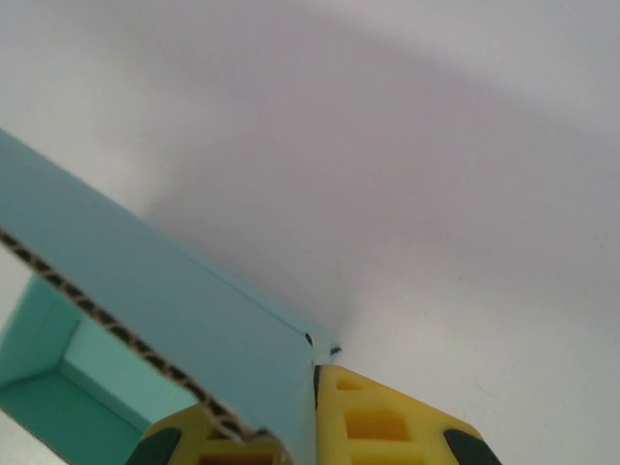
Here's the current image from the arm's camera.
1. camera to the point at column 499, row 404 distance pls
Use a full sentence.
Measured from the camera, the point at column 499, row 404 is 21 centimetres away.
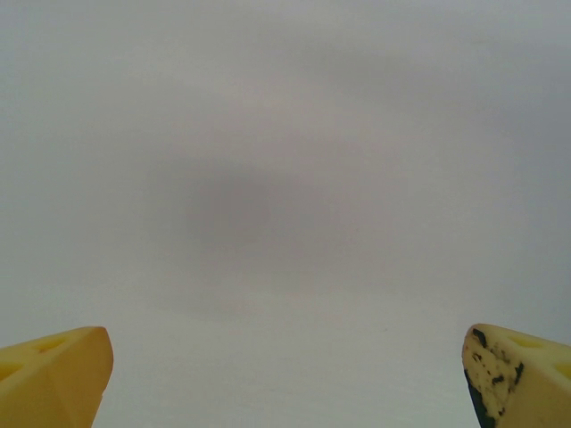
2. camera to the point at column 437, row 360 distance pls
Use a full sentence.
Measured from the camera, the point at column 437, row 360 is 20 centimetres away.
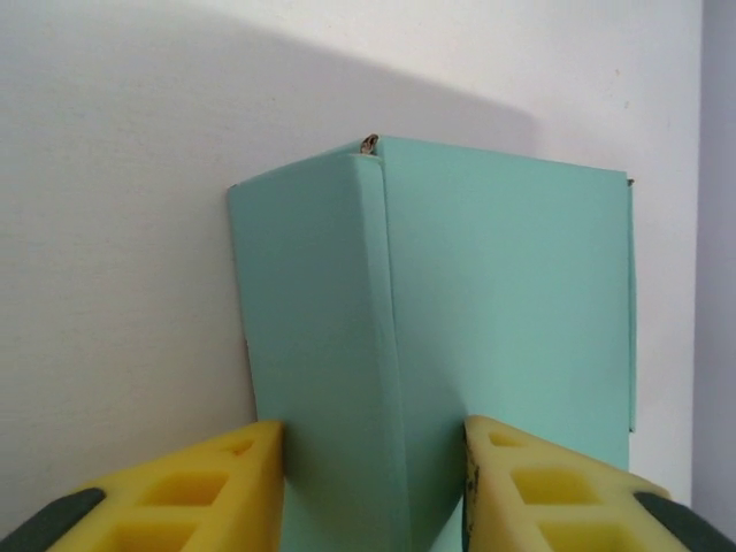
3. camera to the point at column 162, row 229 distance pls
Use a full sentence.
Measured from the camera, the point at column 162, row 229 is 9 centimetres away.
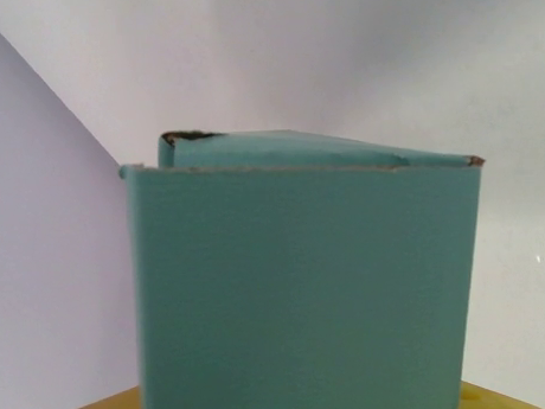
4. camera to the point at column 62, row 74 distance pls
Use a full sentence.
Measured from the camera, the point at column 62, row 74 is 56 centimetres away.
